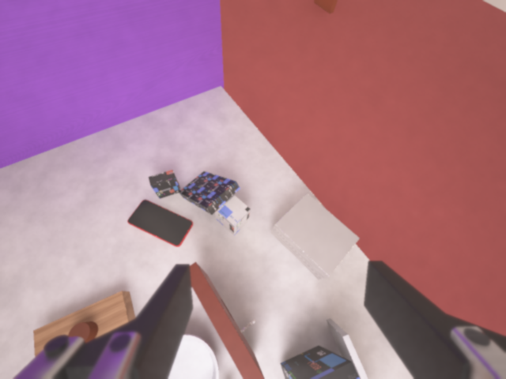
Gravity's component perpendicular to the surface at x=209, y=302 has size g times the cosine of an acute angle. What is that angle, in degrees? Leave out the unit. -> 0
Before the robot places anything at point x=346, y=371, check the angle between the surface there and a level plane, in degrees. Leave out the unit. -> 0
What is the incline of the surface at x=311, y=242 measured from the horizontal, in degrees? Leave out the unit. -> 0
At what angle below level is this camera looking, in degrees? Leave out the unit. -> 63
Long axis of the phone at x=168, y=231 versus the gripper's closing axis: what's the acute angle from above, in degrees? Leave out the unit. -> 25
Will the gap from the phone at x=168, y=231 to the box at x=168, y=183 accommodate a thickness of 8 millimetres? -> yes
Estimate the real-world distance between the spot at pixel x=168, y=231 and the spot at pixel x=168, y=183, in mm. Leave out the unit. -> 118
